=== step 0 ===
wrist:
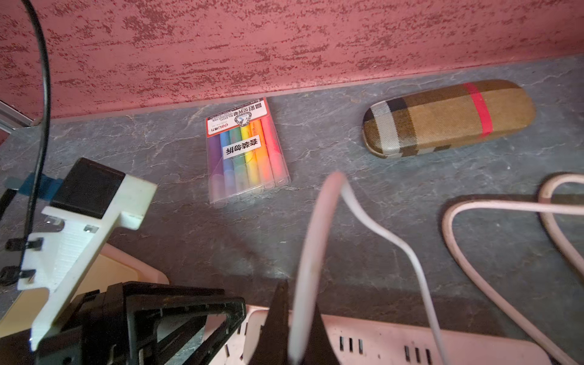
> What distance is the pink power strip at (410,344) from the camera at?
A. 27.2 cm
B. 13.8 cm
B
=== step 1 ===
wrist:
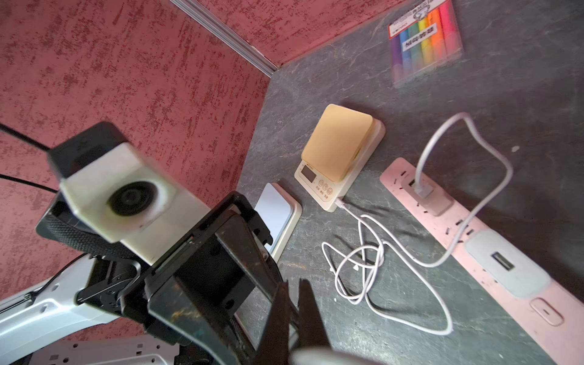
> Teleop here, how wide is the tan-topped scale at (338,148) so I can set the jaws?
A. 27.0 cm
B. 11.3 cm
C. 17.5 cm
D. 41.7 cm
C
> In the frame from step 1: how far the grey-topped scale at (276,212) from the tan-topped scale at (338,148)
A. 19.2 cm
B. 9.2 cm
A
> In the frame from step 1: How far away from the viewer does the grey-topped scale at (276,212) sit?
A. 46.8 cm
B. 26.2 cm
A
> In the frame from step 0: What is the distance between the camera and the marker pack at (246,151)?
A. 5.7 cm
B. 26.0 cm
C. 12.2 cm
B
